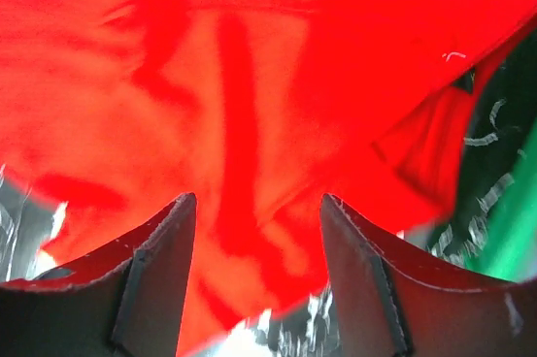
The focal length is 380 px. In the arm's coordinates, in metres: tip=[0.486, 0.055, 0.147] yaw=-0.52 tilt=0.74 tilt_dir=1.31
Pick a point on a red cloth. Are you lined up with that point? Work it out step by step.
Red cloth: pixel (260, 65)
Where the gripper would land if lowered vertically: (299, 151)
Gap right in the picture ≈ -0.027 m
Gap up in the picture ≈ 0.059 m
Picture right, in the arm's axes = (cos(yaw), sin(yaw)) = (cos(-0.52), sin(-0.52)) = (0.868, -0.497)
Picture up, in the arm's axes = (-sin(yaw), cos(yaw)) = (0.497, 0.868)
Move = gap right · picture right + gap up · picture up = -0.027 · (0.868, -0.497) + 0.059 · (0.497, 0.868) = (0.006, 0.065) m
Target = tip + move = (0.486, 0.055) + (0.006, 0.065) = (0.492, 0.120) m
Distance to move = √(0.006² + 0.065²) = 0.065 m
Lined up (within 0.02 m)? 0.065 ≥ 0.02, so no
